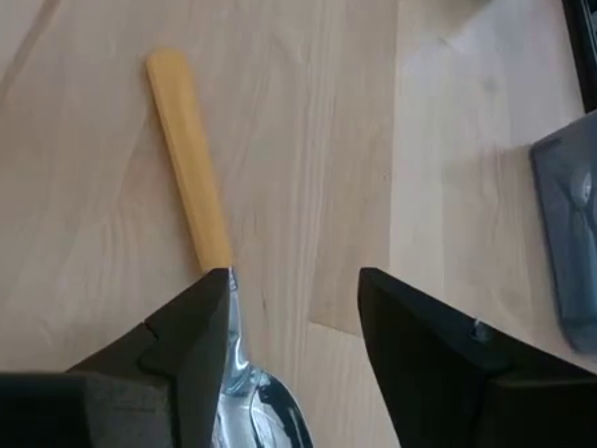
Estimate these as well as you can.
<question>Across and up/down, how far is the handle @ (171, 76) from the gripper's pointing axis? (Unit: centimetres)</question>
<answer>Move the gripper 4.4 centimetres to the left and 4.5 centimetres up.</answer>
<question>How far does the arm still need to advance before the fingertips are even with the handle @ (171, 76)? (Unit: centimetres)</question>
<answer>Approx. 8.9 centimetres.</answer>
